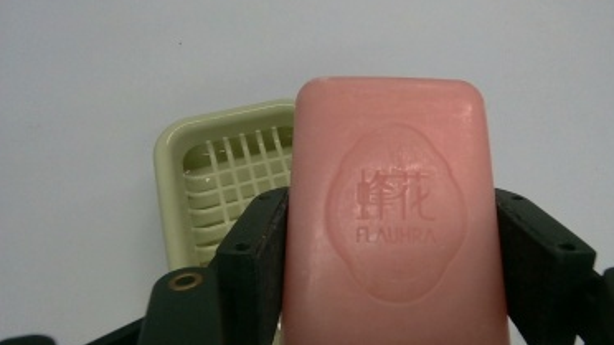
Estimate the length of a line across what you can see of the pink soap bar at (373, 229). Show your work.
Physical size ≈ 4.9 cm
Edge pixels: (289, 229), (497, 229)
Apparent size = 497 − 289 = 208 px
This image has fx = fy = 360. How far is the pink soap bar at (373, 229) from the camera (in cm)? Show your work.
Depth = focal length × physical size / apparent size = 360 × 4.9 / 208 = 8.5 cm
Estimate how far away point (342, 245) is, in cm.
8.1
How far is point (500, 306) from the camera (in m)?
0.081
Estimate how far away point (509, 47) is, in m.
0.271
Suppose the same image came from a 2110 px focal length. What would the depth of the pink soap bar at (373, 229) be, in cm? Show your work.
Depth = focal length × physical size / apparent size = 2110 × 4.9 / 208 = 49.7 cm
